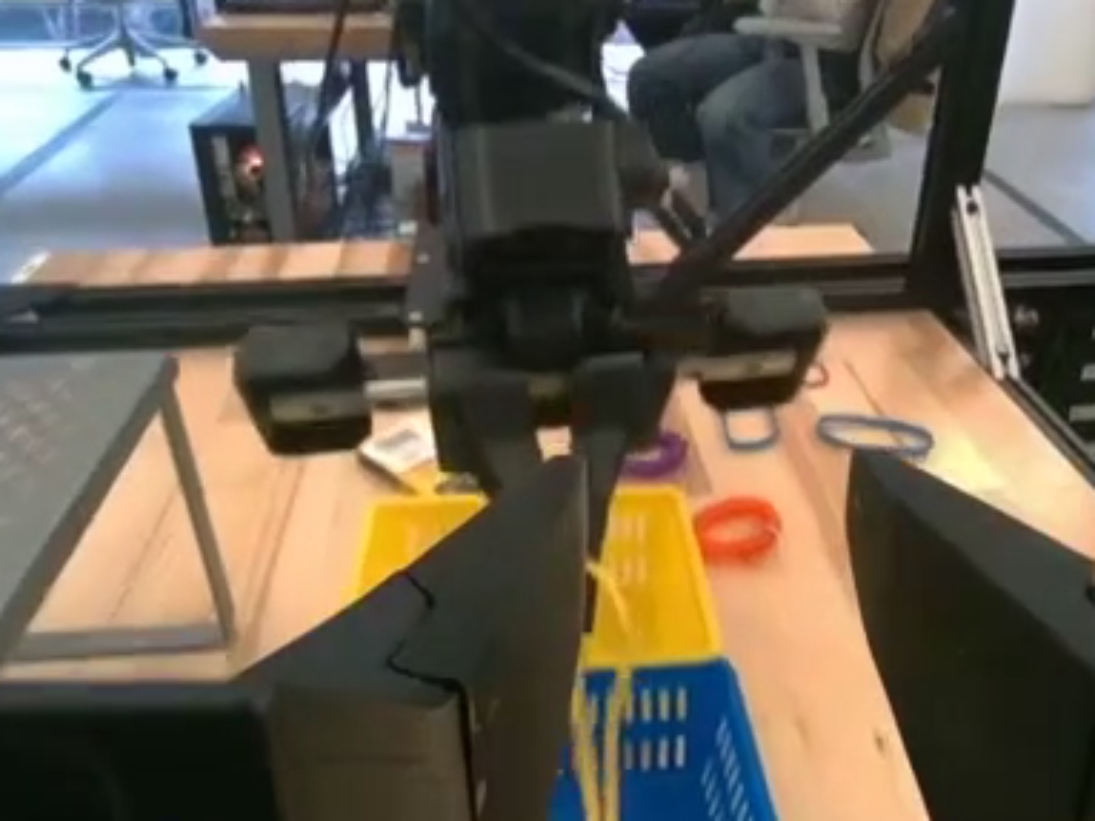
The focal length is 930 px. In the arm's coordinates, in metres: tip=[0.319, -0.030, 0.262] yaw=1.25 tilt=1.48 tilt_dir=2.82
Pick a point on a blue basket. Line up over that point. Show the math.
Blue basket: at (690, 782)
Spot straight below the gripper: below the image
Offset right in the image: about 0.010 m
Offset up in the image: about 0.170 m
Image right, in the arm's axes = (cos(yaw), sin(yaw)) = (cos(1.25), sin(1.25)) = (0.315, 0.949)
Image up, in the arm's axes = (-sin(yaw), cos(yaw)) = (-0.949, 0.315)
Move = offset right * image right + offset up * image up = 0.010 * (0.315, 0.949) + 0.170 * (-0.949, 0.315) = (-0.158, 0.063) m
Goal = tip + move = (0.319, -0.030) + (-0.158, 0.063) = (0.161, 0.033) m
Distance to move = sqrt((-0.158)^2 + 0.063^2) = 0.170 m
Lined up to begin with (within 0.02 m)? 0.170 >= 0.02, so no
